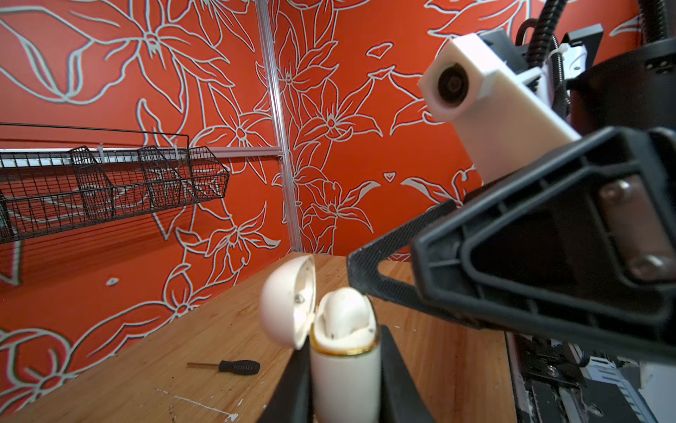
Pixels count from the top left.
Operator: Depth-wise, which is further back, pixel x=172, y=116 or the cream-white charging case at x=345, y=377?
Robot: pixel x=172, y=116
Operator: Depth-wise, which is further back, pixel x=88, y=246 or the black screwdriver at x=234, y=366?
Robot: pixel x=88, y=246
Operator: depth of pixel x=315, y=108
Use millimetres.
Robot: 888
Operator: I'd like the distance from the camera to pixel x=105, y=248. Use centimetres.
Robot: 52
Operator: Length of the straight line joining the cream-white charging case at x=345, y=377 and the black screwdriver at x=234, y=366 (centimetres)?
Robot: 45
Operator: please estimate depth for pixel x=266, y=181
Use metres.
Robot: 0.92
